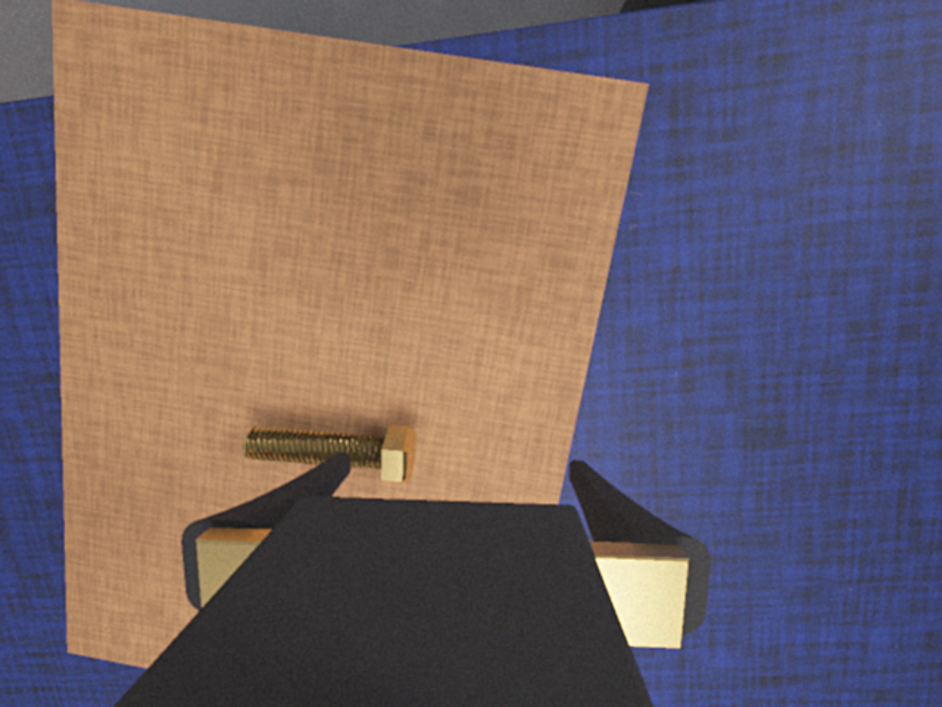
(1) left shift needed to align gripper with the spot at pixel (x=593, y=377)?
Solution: No
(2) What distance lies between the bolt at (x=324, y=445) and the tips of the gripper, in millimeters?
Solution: Around 125 millimeters, I'd say.
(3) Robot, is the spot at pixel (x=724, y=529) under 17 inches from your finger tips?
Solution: Yes
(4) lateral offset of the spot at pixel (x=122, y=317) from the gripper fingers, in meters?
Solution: Approximately 0.214 meters left.
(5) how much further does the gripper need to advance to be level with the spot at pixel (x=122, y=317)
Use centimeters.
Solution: 11.1 centimeters from the fingertips.
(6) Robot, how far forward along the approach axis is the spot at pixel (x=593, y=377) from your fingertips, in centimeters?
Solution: Roughly 10.6 centimeters ahead of the tips.
